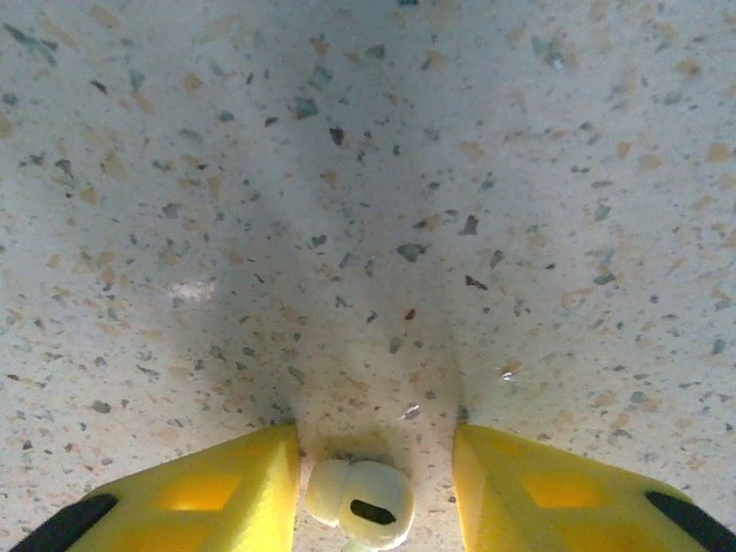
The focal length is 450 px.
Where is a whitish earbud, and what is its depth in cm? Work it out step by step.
Position in the image: (359, 504)
Edge pixels: (307, 506), (413, 506)
Size in pixels = 413 − 307 = 106 px
Real size ≈ 2.2 cm
Distance from the camera = focal length × real size ÷ size in pixels = 450 × 2.2 ÷ 106 = 9.3 cm
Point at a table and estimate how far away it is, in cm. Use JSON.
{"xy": [346, 173], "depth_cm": 6.7}
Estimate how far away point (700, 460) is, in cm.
9.1
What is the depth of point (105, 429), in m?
0.094
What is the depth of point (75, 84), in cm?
6.2
